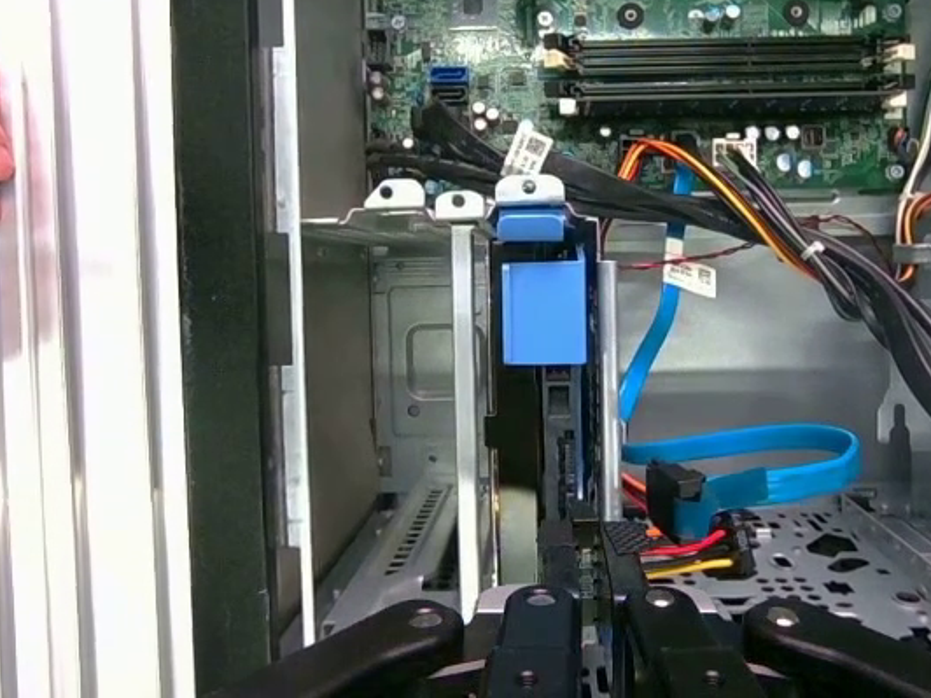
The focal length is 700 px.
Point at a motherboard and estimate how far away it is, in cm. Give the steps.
Location: (604, 2)
Edges: (368, 25), (907, 25)
Span in the image = 907 - 368 = 539 px
Actual span ≈ 24.4 cm
Distance = focal length · actual span / span in the image = 700 · 24.4 / 539 = 31.7 cm
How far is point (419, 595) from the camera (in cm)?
20.9
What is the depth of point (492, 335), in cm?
18.1
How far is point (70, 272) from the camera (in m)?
0.340
